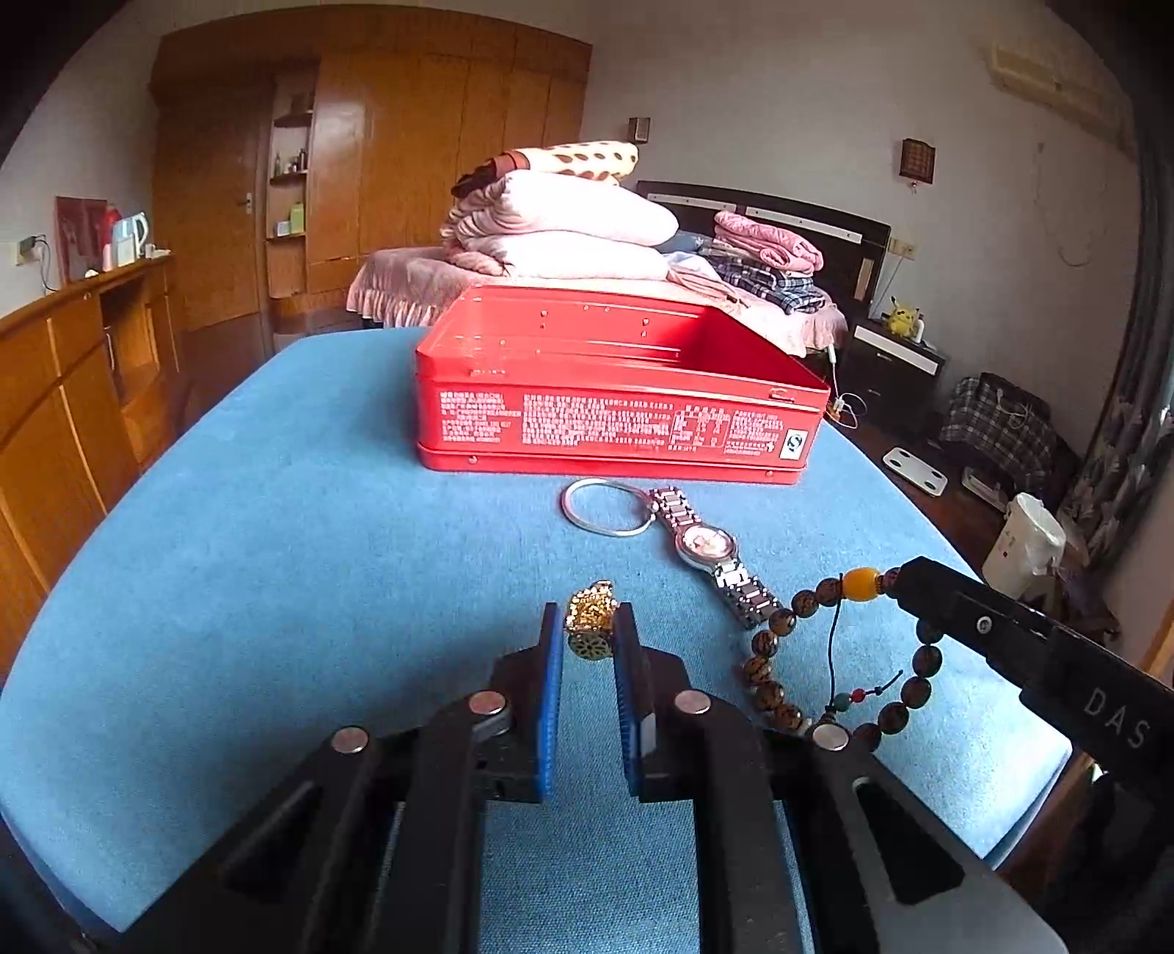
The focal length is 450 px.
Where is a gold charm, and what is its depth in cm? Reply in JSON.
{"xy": [591, 621], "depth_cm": 12.8}
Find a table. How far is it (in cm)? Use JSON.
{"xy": [257, 514], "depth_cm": 19.8}
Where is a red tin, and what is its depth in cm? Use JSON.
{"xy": [617, 397], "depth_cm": 23.4}
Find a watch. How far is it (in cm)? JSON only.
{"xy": [709, 547], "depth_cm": 20.6}
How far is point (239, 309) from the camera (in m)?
2.582
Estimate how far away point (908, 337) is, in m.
1.661
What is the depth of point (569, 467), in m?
0.257
